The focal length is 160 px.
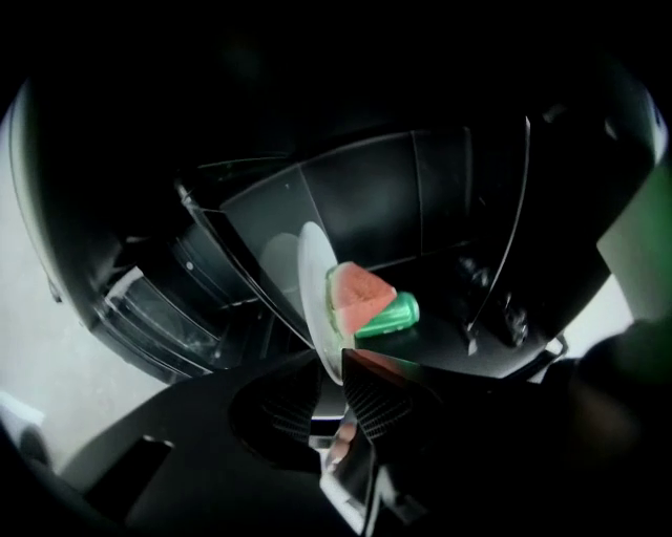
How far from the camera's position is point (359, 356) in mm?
90

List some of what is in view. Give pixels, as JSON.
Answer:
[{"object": "watermelon", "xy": [357, 294]}, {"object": "green drink can", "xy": [391, 315]}]

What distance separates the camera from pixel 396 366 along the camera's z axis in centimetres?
7.1

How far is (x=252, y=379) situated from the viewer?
2.17 inches

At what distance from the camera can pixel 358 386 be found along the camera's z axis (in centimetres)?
8.5

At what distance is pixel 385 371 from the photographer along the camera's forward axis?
67 mm

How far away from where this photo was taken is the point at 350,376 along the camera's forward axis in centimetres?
9.5
